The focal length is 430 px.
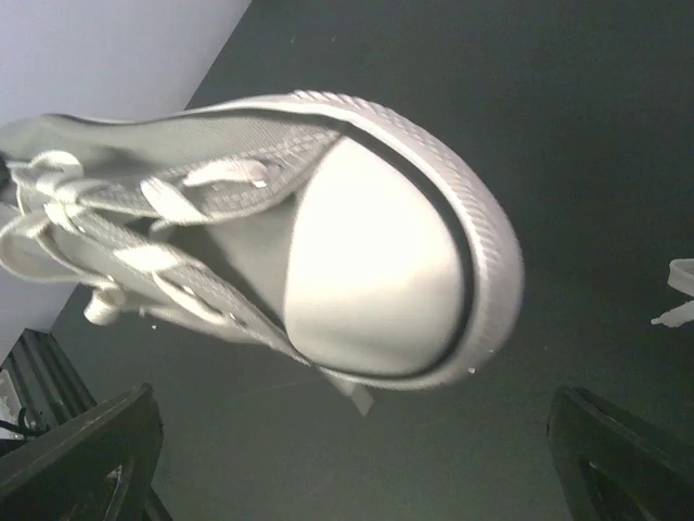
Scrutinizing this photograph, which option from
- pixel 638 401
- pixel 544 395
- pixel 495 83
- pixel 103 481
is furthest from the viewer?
pixel 495 83

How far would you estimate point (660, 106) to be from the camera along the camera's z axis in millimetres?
269

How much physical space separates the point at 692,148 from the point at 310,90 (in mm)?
378

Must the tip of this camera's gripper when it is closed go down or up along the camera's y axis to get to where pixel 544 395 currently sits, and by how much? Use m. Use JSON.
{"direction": "down", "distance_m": 0.043}

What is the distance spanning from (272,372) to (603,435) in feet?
1.03

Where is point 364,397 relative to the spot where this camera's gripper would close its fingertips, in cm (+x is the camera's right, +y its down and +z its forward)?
(1.3, 6.4, 20.8)

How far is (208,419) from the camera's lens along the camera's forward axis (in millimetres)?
380

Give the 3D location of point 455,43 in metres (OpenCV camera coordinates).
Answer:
(0.107, -0.205, 0.397)

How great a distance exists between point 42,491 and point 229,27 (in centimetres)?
80.0

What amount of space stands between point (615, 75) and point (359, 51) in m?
0.27

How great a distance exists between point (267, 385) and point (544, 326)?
0.22 metres

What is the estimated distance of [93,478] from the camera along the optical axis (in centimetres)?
7.0

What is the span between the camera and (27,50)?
55.8 cm

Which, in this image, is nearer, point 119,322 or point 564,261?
point 564,261

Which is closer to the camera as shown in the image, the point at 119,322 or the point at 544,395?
the point at 544,395

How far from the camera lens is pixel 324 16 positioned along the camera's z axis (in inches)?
21.87

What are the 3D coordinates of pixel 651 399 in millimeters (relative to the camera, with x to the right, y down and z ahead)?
(157, 70, 214)

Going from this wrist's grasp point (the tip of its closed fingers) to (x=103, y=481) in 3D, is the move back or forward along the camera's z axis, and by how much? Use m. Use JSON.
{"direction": "back", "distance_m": 0.022}

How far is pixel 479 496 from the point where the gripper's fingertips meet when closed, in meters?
0.19

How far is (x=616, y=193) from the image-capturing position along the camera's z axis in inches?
10.37

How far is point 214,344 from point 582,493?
0.38m

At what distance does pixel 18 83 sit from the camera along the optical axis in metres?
0.56

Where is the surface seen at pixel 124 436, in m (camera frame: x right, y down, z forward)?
(-0.041, 0.033, 0.079)

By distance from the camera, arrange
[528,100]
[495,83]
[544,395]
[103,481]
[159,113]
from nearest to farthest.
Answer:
[103,481] → [544,395] → [528,100] → [495,83] → [159,113]

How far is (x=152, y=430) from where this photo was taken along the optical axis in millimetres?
89

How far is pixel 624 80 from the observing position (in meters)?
0.29

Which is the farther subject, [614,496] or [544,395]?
[544,395]
